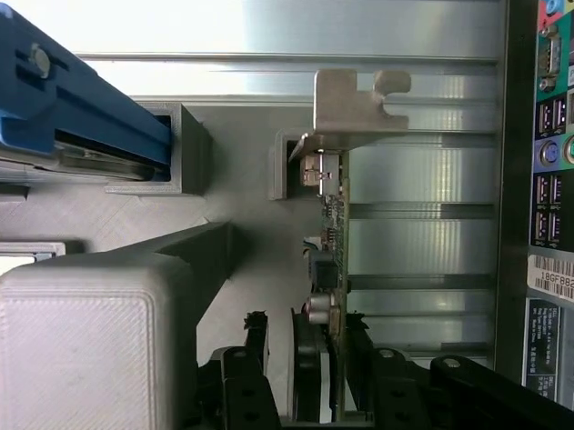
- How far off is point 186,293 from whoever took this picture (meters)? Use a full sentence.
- In camera coordinates, point 186,293 has a depth of 0.063 metres.
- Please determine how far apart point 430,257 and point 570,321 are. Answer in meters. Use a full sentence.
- The vector from point 430,257 to point 570,321 has a length of 0.075 metres.
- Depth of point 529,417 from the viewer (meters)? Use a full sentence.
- The distance between the lens and point 529,417 is 0.076 metres.
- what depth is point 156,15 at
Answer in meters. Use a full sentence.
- Measured from the camera, point 156,15 is 0.191 metres away.
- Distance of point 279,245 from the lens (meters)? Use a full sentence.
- The estimated depth of point 279,245 from the camera is 0.192 metres.
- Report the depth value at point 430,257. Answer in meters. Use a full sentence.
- The range from the camera to point 430,257 is 0.197 metres.
